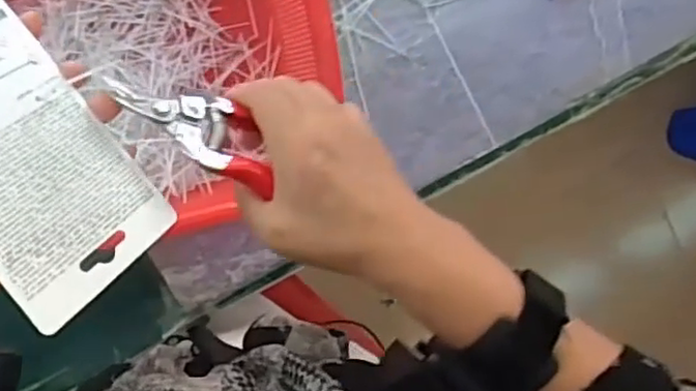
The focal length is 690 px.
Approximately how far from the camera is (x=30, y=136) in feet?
1.052

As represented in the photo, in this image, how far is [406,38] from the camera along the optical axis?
0.668 meters

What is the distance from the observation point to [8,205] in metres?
0.300

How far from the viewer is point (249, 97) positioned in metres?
0.382

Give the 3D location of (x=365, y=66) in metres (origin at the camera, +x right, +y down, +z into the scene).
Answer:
(0.013, -0.123, 0.654)

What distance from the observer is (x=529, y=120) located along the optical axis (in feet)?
2.310

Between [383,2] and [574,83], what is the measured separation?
0.681 feet

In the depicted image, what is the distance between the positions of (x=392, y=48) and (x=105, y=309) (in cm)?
35.9

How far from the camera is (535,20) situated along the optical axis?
711mm

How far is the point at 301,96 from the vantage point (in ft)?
1.280

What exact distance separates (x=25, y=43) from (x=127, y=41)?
222 mm

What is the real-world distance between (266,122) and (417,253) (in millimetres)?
104

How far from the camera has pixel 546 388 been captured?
0.360 m

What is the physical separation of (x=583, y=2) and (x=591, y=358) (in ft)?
1.539

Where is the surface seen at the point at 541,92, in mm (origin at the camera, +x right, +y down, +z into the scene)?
(180, -103, 708)

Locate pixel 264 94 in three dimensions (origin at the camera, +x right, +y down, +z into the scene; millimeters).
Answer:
(-48, -57, 380)

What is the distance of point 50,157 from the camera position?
12.78 inches
